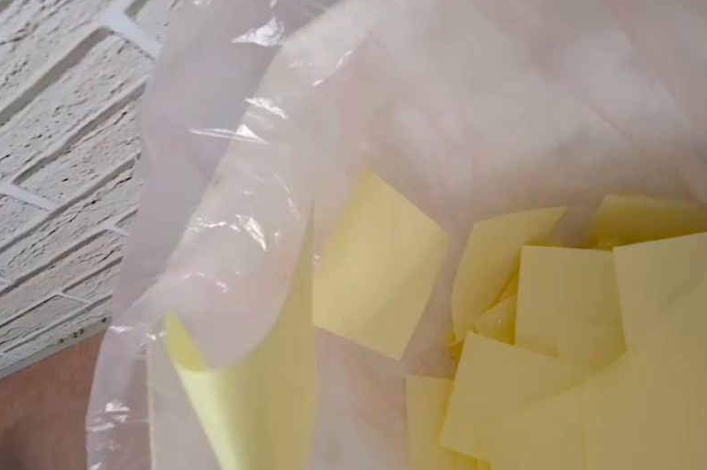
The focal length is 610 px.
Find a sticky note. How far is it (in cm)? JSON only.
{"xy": [381, 259], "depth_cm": 20.9}
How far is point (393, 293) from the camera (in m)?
0.216
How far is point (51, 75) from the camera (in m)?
0.341
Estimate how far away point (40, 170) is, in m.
0.419
